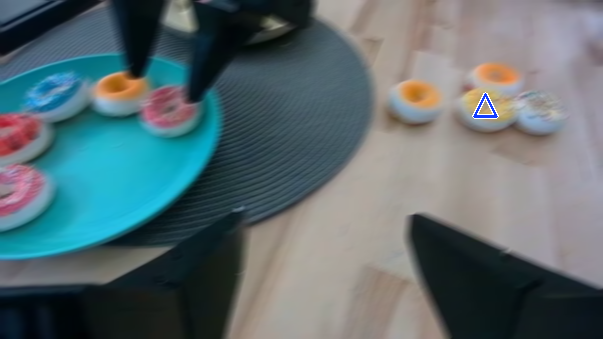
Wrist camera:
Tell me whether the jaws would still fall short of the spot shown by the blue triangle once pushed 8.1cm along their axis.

yep

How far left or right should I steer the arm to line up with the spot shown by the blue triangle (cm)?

16.3cm right

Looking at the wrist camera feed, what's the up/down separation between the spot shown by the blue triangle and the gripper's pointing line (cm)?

1.6cm up

